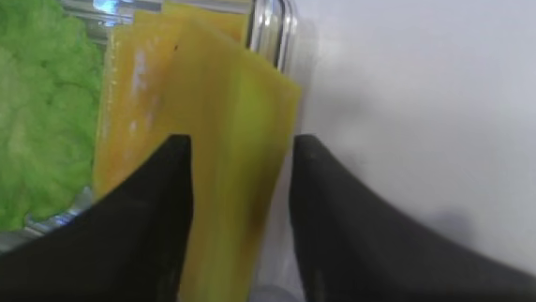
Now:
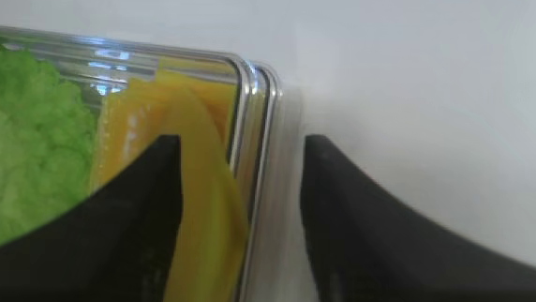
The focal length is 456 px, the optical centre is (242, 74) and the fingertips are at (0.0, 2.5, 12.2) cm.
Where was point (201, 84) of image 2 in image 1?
[210, 17]
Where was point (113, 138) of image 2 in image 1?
[121, 73]
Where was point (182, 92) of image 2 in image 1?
[191, 25]
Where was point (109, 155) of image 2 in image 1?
[117, 90]
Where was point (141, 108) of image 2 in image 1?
[149, 41]
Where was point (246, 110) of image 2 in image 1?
[261, 35]
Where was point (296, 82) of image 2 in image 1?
[309, 14]
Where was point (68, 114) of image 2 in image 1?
[74, 50]
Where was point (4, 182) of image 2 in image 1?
[11, 120]
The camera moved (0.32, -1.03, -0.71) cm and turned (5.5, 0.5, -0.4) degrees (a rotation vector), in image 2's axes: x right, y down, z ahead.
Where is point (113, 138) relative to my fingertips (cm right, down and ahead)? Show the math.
In image 1: (121, 73)
Lens distortion: small
Without the rotation = (121, 73) rotated by (-5.5, -0.5, 0.4) degrees = (116, 116)
Disparity in y = 116 - 138 = -22 px
Pixels from centre = 116 - 74 = 42 px
Depth = (focal length * move down - pixels from centre * move ahead) / disparity = (456 * (-1.03) - 42 * (-0.71)) / (-22) = (-469.68 - (-29.82)) / (-22) = -439.86 / (-22) = 20.0 cm
Right of the camera = (x - centre x) * depth / focal length = (113 - 242) * 20.0 / 456 = -5.7 cm
Down from the camera = (y - centre y) * depth / focal length = (138 - 74) * 20.0 / 456 = 2.8 cm
Offset = (right, down, depth) - fingertips = (-5.7, 2.8, 20.0) - (0.0, 2.5, 12.2) = (-5.7, 0.3, 7.8) cm
Would closing now pinch that exact spot? no
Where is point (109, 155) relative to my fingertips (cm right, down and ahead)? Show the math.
In image 1: (117, 90)
Lens distortion: small
Without the rotation = (117, 90) rotated by (-5.5, -0.5, 0.4) degrees = (111, 133)
Disparity in y = 133 - 155 = -22 px
Pixels from centre = 133 - 74 = 59 px
Depth = (focal length * move down - pixels from centre * move ahead) / disparity = (456 * (-1.03) - 59 * (-0.71)) / (-22) = (-469.68 - (-41.89)) / (-22) = -427.79 / (-22) = 19.4 cm
Right of the camera = (x - centre x) * depth / focal length = (109 - 242) * 19.4 / 456 = -5.7 cm
Down from the camera = (y - centre y) * depth / focal length = (155 - 74) * 19.4 / 456 = 3.4 cm
Offset = (right, down, depth) - fingertips = (-5.7, 3.4, 19.4) - (0.0, 2.5, 12.2) = (-5.7, 0.9, 7.2) cm
Would closing now pinch that exact spot? no
